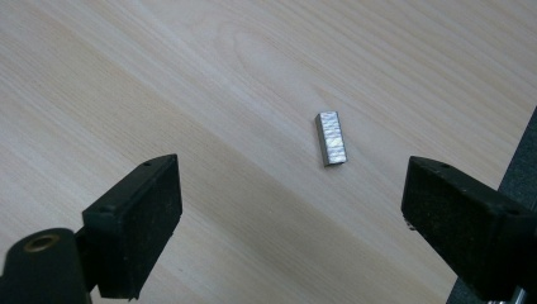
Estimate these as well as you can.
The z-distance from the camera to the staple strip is 6.9 inches.
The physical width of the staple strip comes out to 0.6 inches.
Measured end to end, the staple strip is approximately 1.3 inches.
